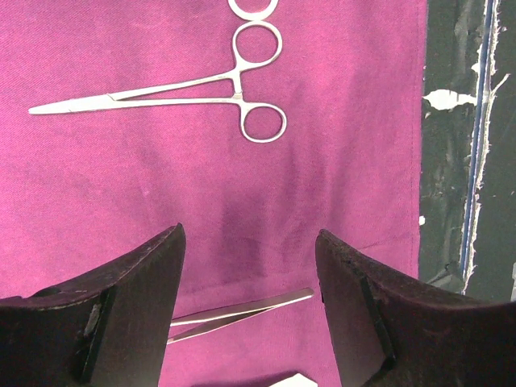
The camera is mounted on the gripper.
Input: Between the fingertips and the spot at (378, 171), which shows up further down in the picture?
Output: The fingertips.
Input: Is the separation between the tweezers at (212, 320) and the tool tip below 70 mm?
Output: No.
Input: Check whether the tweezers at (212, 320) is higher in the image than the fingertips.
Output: No.
